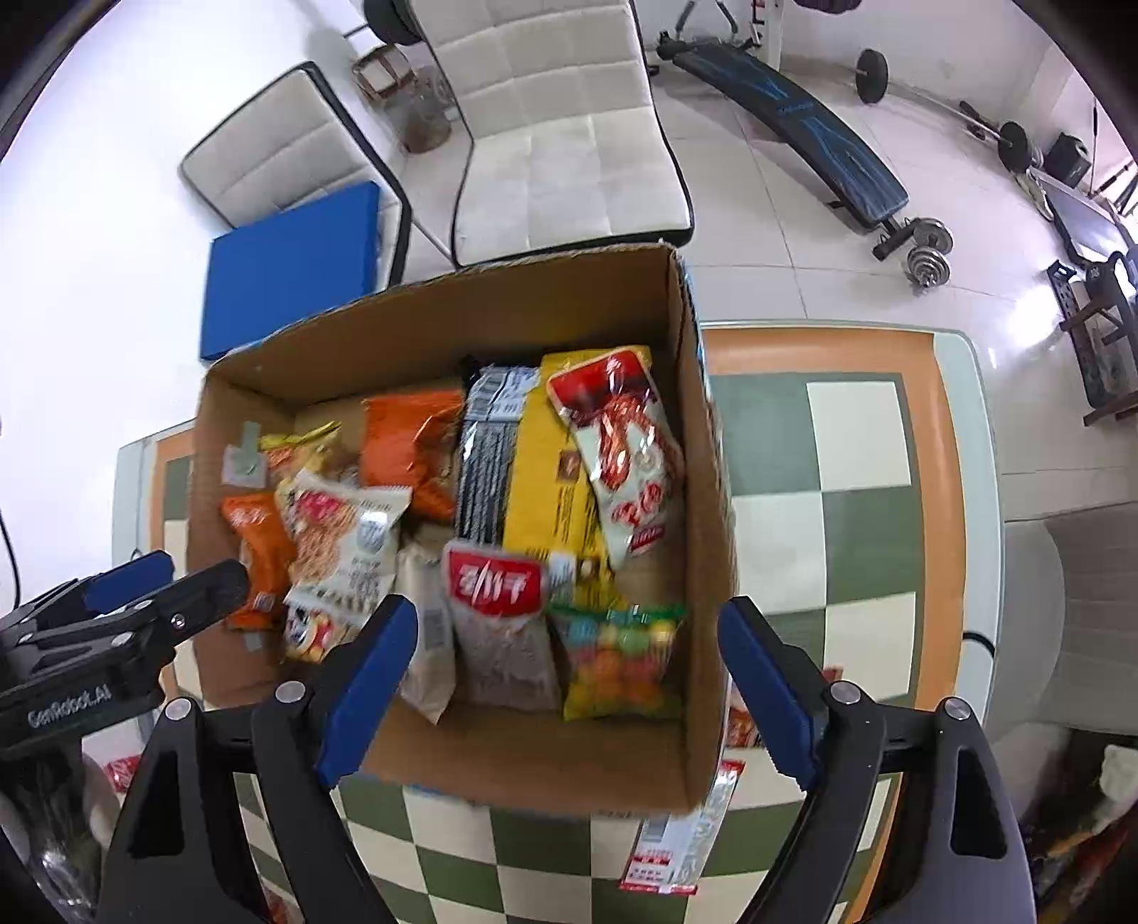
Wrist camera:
real length of the red-and-white packet at (626, 448): 10.7 cm.
spatial distance the blue cushion at (292, 263) to the yellow packet at (547, 462): 79.8 cm.
farther from lens, the blue cushion at (292, 263) or the green-and-cream checkered table at (838, 511): The blue cushion.
camera-to-white oat-cookie packet at (348, 540) distance: 24.9 cm.
